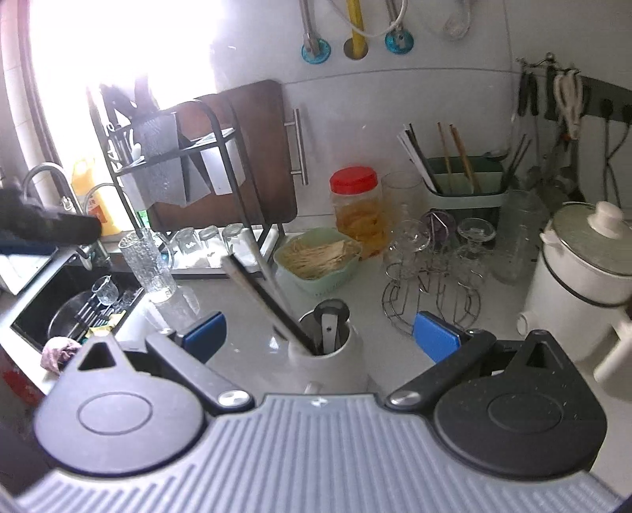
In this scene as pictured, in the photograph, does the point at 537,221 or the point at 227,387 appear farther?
the point at 537,221

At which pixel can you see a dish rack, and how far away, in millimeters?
(178, 177), 508 millimeters

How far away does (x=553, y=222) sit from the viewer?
29.0 cm

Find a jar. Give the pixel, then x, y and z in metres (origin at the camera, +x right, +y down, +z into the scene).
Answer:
(357, 207), at (0.070, -0.068, 0.549)

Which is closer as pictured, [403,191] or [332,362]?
[332,362]

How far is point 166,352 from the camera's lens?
7.1 cm

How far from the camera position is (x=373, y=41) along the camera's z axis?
44.2 centimetres

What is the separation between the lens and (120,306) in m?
0.673

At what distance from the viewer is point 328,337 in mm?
304

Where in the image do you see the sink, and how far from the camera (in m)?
(74,307), 0.662 m

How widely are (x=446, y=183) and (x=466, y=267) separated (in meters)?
0.172

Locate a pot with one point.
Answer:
(584, 284)

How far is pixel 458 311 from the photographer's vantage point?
17.01 inches

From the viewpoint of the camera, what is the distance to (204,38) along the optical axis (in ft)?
1.577

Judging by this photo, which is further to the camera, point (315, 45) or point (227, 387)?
point (315, 45)

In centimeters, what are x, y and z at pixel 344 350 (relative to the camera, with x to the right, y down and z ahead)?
(2.4, 11.0, 28.3)

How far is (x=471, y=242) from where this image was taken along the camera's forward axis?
407 millimetres

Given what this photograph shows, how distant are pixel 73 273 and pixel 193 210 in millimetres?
773

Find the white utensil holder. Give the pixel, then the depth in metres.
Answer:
[335,363], 0.282 metres

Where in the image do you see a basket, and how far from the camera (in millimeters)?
[318,262], 505 millimeters

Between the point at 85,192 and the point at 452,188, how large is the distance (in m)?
1.079

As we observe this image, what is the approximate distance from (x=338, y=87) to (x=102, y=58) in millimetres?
696

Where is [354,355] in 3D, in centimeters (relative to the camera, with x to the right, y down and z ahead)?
(3.7, 12.1, 29.6)
